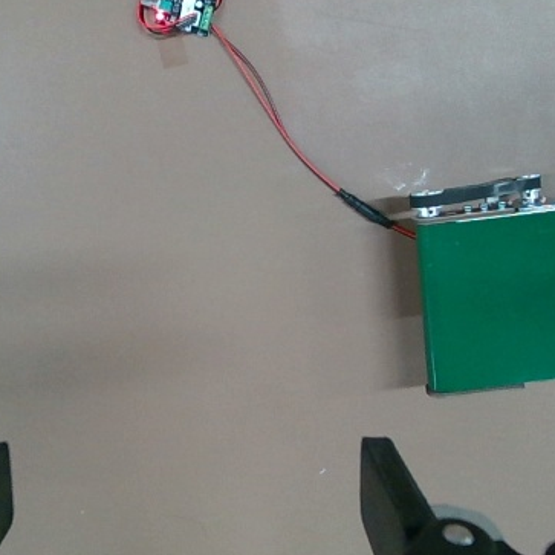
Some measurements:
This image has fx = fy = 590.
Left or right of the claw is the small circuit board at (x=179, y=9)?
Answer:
The answer is left.
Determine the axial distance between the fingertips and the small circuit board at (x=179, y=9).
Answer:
Still 385 millimetres.
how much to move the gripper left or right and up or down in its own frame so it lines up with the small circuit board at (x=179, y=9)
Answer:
Move the gripper 32 millimetres to the left and 226 millimetres up.
